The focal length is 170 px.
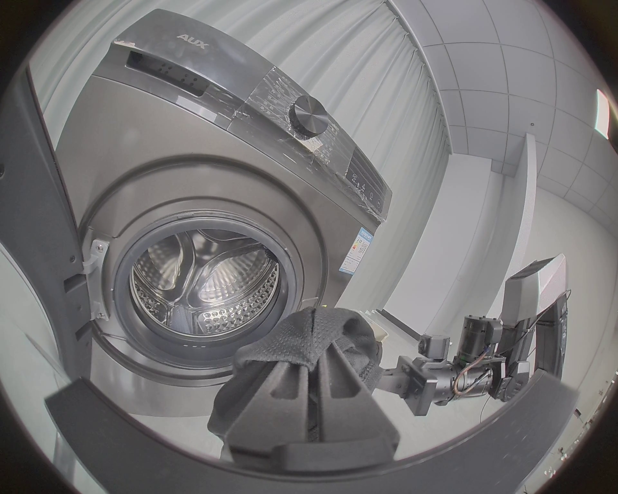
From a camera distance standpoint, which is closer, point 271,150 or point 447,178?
point 271,150

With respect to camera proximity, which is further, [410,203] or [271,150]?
[410,203]

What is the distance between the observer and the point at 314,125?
19.9 cm

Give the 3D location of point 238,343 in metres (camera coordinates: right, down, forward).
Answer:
(-0.164, 0.229, 0.339)

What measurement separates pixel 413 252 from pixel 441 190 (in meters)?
1.049

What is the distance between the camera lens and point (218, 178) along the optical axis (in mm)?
187

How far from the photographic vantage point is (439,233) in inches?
77.32

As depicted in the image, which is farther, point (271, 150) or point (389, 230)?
point (389, 230)

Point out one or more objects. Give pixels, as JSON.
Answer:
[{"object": "garment", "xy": [309, 335]}]

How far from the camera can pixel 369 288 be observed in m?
1.745

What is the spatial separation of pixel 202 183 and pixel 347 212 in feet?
0.816

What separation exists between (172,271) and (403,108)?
184.8 centimetres

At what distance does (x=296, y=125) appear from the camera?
0.192 m

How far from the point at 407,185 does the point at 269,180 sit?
1.664 meters

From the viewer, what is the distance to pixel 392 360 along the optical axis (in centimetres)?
117.9

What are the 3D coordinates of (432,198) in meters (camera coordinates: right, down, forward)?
(1.718, -0.664, 1.958)

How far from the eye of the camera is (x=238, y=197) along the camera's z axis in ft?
0.695

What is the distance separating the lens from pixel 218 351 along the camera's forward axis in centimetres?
30.5
